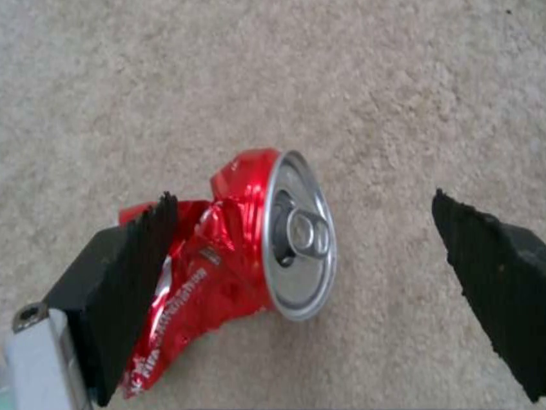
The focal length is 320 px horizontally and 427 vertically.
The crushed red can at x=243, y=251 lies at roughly 11.6 cm from the camera.
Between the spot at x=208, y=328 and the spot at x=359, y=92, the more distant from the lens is the spot at x=359, y=92.
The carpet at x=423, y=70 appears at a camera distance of 20.0 cm.
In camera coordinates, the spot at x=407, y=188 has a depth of 17.9 cm.
